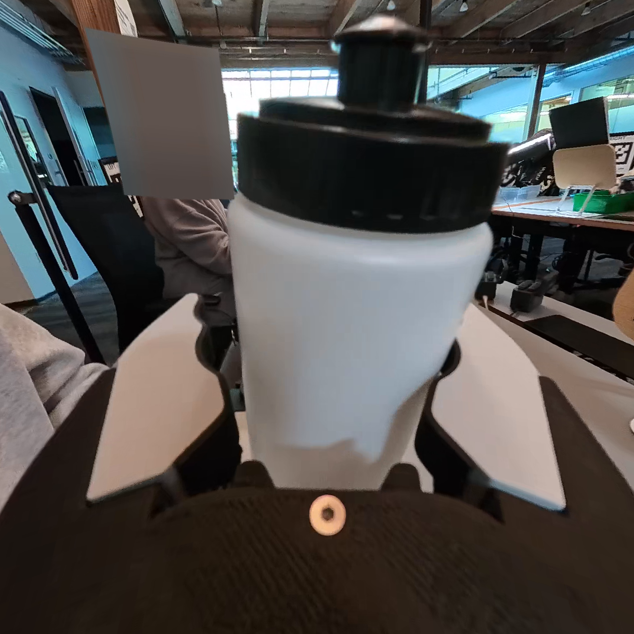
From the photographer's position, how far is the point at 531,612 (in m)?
0.041

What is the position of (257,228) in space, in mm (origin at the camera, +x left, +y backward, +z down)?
(12, -63, -19)

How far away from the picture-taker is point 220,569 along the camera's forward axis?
0.046m

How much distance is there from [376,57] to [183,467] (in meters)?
0.089

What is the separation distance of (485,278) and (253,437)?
2.583 ft

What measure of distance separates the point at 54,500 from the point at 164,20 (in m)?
6.745

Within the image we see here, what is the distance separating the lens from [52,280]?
68.3 centimetres

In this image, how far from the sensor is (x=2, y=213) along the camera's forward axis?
3.187 metres

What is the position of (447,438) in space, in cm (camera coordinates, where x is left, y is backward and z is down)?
(-3.0, -6.7, 2.7)

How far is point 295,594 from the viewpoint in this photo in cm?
4.3

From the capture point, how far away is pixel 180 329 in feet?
0.333

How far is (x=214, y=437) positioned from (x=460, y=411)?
0.059 m

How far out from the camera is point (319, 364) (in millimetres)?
74

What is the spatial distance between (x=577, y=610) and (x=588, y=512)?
2.0cm

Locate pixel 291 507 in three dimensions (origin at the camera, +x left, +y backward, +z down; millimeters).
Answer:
(4, -53, 32)

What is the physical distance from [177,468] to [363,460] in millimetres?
56

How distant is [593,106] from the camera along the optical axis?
135.5cm

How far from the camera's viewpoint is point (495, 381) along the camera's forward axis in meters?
0.081
